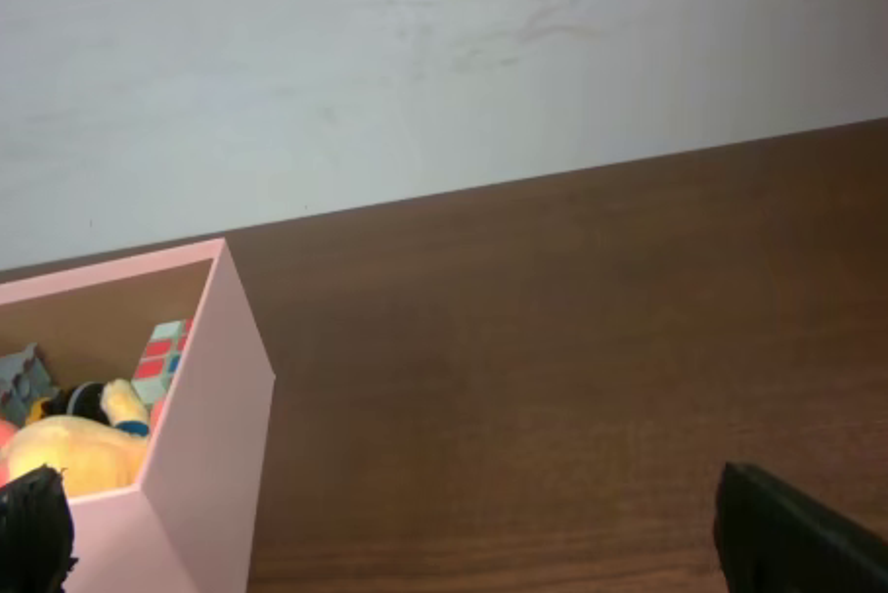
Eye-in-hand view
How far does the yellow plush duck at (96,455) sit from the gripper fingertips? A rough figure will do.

around 24 centimeters

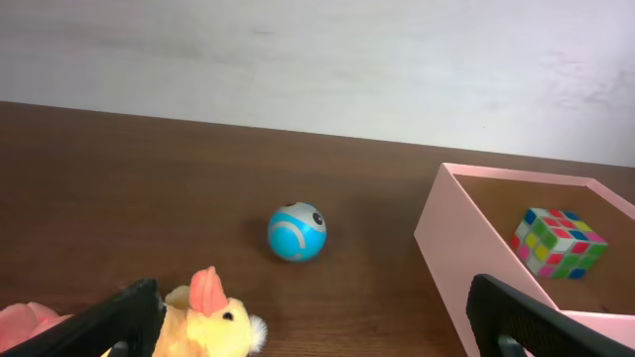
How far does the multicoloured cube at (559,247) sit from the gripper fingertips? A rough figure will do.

around 35 centimeters

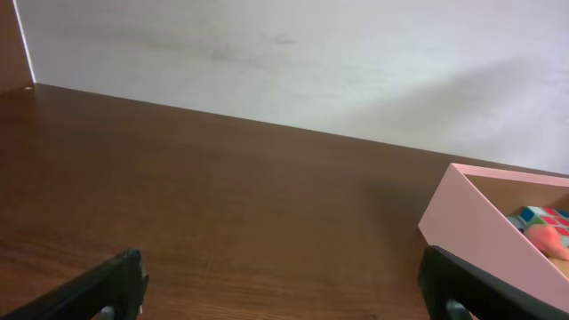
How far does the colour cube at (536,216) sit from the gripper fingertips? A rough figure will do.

around 41 centimeters

